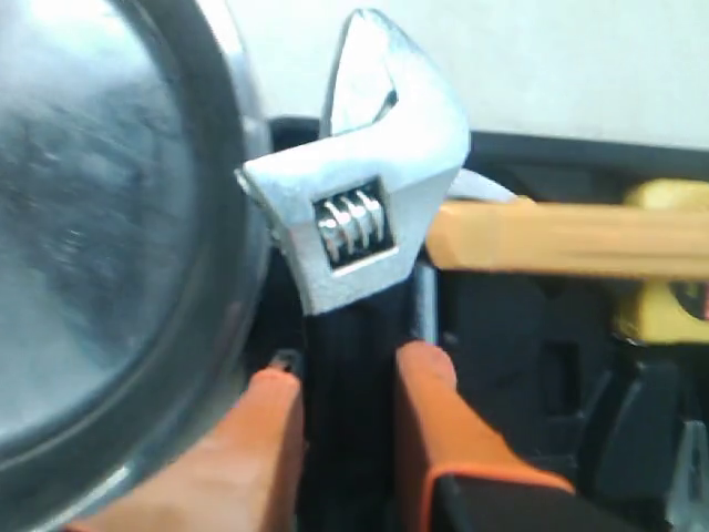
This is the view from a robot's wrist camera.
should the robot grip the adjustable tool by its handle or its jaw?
handle

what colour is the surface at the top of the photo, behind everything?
white or pale grey

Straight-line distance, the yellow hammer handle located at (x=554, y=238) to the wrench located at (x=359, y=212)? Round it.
roughly 10 centimetres

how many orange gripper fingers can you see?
two

